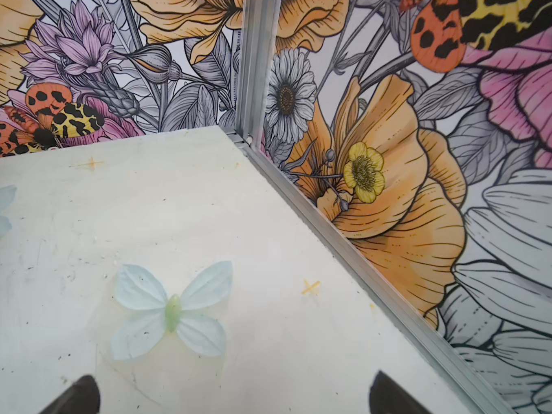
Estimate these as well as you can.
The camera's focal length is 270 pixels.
Prompt: Distance, point 126,314 to point 118,327 in cm?
Response: 1.1cm

Prompt: What's the distance from my viewpoint to point 268,90 in cm?
Response: 46.5cm

Prompt: Camera-to-point 118,327 range in cm?
Response: 18.8cm

Prompt: Please tell me the depth of point 514,197 as seen from the camera. (in cm)
Response: 23.7cm

Prompt: At what distance from the camera does point 126,314 appear in cm?
Response: 19.7cm

Prompt: ok so point 407,291 and point 0,331, which one is further away from the camera in this shot
Response: point 407,291

